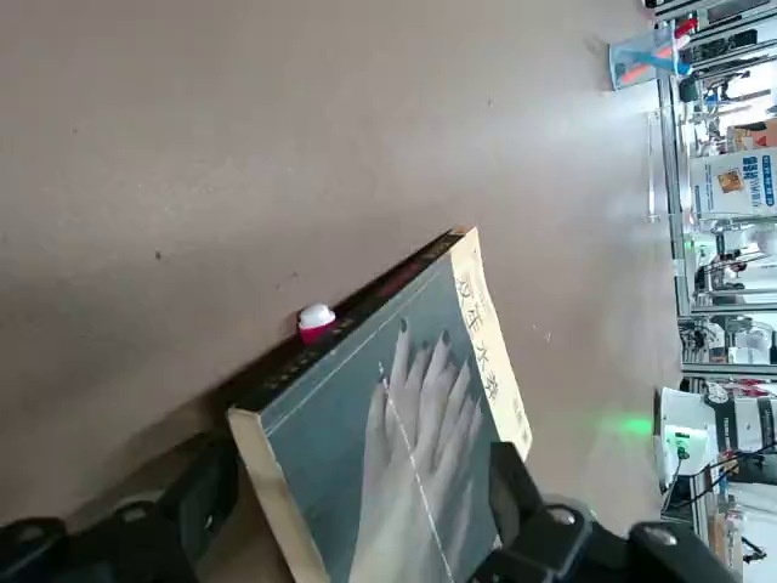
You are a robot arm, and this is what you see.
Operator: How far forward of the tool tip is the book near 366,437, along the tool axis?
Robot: 1.8 cm
